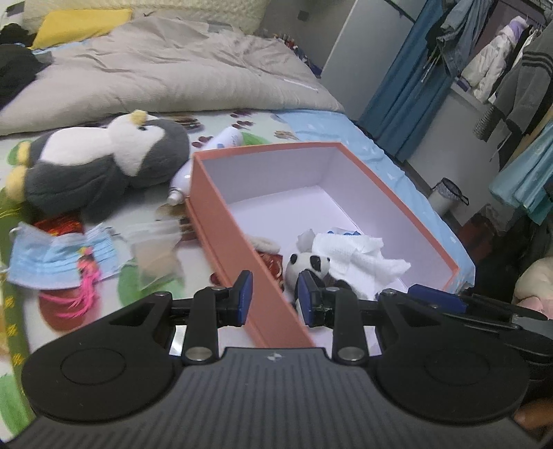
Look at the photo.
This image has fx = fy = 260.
The distance from the camera to pixel (219, 216) comes out to thirty centimetres.
Taking depth into account, pixel (219, 216) and pixel (374, 81) are two hundred thirty-seven centimetres apart.
The direct distance between pixel (375, 97) and pixel (249, 46) works out to one hundred sixty-one centimetres.
Pixel (146, 221) has a depth from the camera of thirty-eight centimetres.
The photo places pixel (374, 81) at a depth of two hundred five centimetres.
Relative to the camera, pixel (362, 35) sits at a depth of one hundred fifty-seven centimetres.
Looking at pixel (375, 97) and pixel (148, 211), the camera sits closer to pixel (148, 211).
Seen from the camera, pixel (249, 46) lies at a depth of one hundred four centimetres.
